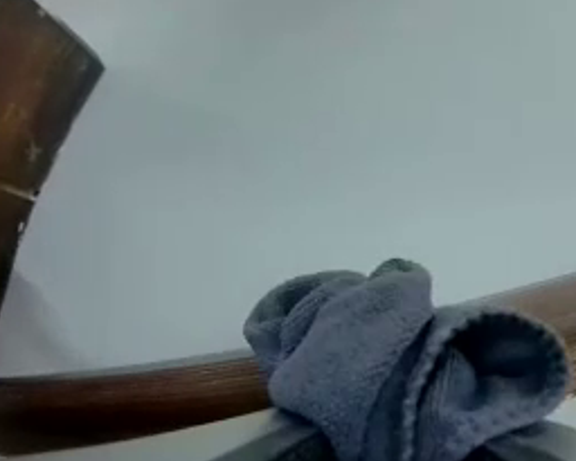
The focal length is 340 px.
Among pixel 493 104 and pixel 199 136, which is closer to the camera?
pixel 493 104

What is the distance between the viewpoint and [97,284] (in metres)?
0.295

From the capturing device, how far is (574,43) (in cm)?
20.3

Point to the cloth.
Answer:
(406, 363)

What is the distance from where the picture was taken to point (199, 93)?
0.307 metres

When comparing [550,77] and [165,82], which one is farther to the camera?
[165,82]

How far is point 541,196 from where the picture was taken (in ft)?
0.621

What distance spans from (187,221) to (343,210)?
0.123 meters

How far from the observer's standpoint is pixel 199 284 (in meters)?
0.260

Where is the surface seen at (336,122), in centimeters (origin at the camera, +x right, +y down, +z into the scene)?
(3.4, -8.3, 25.4)

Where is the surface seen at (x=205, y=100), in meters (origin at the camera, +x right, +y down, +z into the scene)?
(-0.075, -0.113, 0.302)

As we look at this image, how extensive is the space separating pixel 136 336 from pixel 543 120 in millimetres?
358

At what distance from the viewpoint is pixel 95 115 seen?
350 mm

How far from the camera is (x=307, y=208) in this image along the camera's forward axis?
24.5 cm

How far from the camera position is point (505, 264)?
189 mm

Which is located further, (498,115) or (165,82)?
(165,82)

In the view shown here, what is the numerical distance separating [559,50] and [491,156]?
130 millimetres

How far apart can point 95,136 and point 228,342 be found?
24.9 cm
